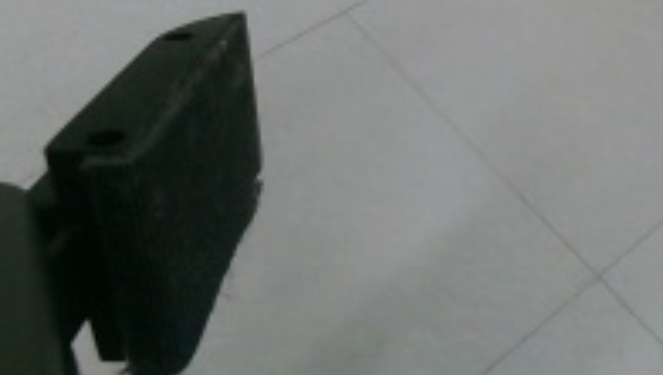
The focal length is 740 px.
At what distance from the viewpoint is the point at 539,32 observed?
183 millimetres

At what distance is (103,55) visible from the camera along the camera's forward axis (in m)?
0.18

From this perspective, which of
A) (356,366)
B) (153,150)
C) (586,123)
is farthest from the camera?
(586,123)

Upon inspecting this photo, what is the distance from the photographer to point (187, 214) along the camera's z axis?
0.295 feet

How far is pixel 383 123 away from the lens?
17.0 centimetres

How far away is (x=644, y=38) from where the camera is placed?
180 mm

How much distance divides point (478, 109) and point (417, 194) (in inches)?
1.09

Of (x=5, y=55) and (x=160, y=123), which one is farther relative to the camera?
(x=5, y=55)

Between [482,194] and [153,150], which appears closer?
[153,150]

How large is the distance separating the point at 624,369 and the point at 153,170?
0.10 metres

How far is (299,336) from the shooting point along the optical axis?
0.15m

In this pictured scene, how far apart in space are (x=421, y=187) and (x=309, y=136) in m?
0.03

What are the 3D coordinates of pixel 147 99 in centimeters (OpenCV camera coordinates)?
(-2.1, -1.0, 8.9)

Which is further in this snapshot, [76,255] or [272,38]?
[272,38]

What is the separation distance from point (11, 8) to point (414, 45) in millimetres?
100

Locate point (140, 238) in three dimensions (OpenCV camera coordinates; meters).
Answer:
(-0.019, 0.005, 0.081)

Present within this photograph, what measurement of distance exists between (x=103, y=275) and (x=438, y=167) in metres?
0.10

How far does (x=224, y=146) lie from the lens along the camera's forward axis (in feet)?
0.34

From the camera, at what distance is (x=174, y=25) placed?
0.616 feet

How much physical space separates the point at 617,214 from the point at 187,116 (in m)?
0.10

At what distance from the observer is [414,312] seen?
0.15 metres

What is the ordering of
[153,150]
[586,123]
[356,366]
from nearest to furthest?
[153,150] < [356,366] < [586,123]

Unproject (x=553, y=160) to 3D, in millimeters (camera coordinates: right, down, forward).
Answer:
(51, -6, 164)
